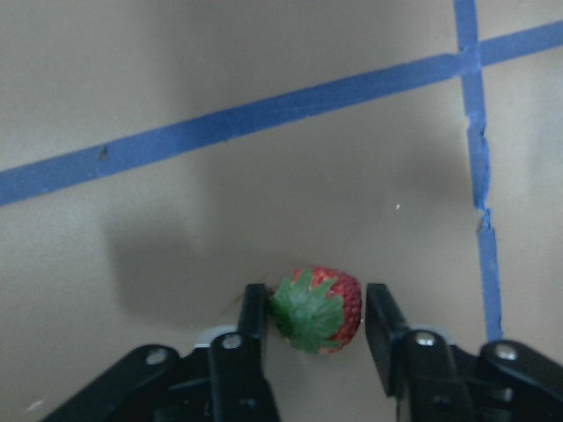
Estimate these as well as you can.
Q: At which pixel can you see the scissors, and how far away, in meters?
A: not in view
Q: At which pixel can you see a red strawberry, and how far away, in meters?
A: (318, 309), 0.143 meters
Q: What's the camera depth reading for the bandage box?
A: not in this picture
Q: How far does the camera sit from the surface at (358, 42)?
A: 0.143 meters
